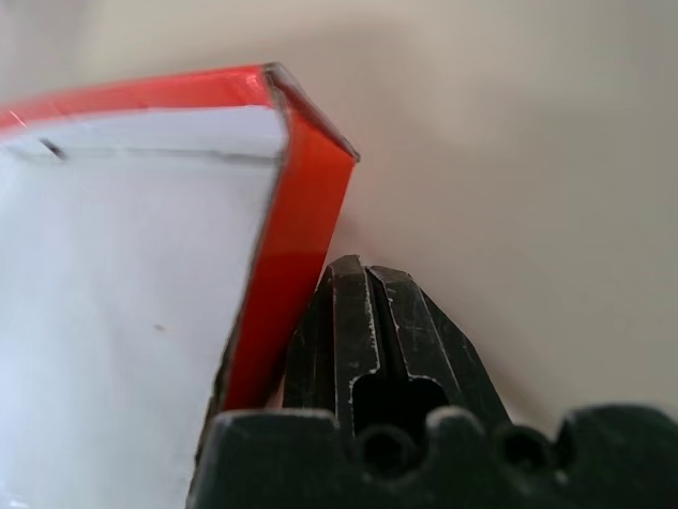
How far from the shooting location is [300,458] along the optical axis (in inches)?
2.01

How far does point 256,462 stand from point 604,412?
0.05 metres

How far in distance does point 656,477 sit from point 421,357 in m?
0.03

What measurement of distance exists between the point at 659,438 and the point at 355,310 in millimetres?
43

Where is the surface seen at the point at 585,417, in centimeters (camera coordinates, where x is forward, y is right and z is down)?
(5.6, 3.3, 2.2)

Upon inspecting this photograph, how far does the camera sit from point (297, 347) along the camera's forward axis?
6.8cm

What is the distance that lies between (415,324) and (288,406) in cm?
2.5

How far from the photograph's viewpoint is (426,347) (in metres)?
0.07

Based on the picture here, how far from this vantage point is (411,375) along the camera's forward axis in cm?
6.2

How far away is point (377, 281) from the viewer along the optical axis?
8.1 centimetres

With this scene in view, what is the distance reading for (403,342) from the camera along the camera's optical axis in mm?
68

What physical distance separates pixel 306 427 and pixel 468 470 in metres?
0.02

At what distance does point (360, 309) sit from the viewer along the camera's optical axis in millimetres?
70

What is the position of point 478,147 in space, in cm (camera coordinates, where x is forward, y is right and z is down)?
(10.0, 3.3, -2.5)

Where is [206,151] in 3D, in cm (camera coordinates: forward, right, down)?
(11.5, -3.6, -2.8)

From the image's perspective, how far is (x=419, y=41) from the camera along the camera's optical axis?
108mm

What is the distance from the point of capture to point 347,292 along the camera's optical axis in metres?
0.07

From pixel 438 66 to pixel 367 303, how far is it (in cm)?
6.7
